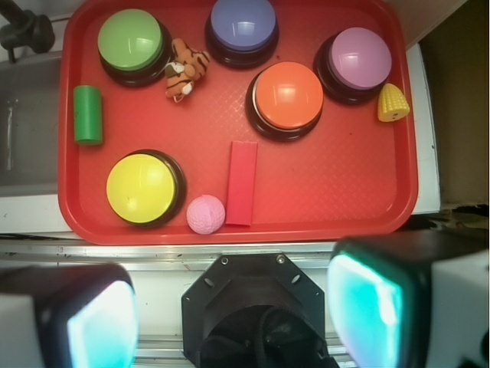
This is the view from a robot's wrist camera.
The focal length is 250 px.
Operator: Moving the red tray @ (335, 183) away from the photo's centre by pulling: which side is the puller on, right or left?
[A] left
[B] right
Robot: B
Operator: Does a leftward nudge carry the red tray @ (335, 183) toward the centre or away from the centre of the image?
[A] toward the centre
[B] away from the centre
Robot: A
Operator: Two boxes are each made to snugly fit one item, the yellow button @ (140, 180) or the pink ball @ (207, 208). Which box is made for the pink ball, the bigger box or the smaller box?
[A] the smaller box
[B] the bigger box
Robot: A
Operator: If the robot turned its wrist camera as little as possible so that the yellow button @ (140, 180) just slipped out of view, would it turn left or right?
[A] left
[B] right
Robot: B
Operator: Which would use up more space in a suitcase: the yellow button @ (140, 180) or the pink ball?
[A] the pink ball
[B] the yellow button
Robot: B
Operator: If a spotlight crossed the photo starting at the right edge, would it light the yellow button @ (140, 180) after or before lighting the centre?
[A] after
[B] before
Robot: A
